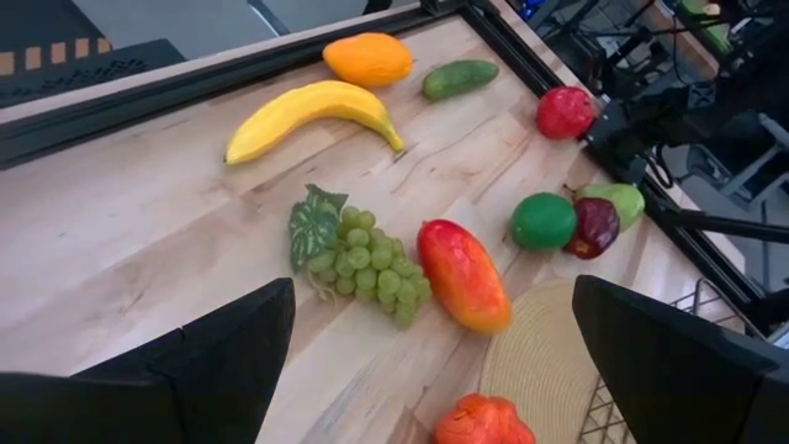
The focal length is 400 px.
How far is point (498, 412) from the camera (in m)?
0.299
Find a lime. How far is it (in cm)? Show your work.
Location: (544, 221)
Endpoints: (511, 221), (576, 221)
Apparent span = 576 − 511 = 65 px
True span ≈ 7.5 cm
Distance from the camera = focal length × true span ÷ apparent span = 400 × 7.5 ÷ 65 = 46.2 cm
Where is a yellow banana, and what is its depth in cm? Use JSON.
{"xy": [329, 98], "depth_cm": 40.2}
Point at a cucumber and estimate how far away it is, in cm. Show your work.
Location: (461, 75)
Endpoints: (454, 61), (464, 92)
Apparent span = √((464 − 454)² + (92 − 61)²) = 33 px
True span ≈ 4.2 cm
Distance from the camera = focal length × true span ÷ apparent span = 400 × 4.2 ÷ 33 = 50.9 cm
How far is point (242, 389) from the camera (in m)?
0.078
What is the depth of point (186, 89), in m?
0.350
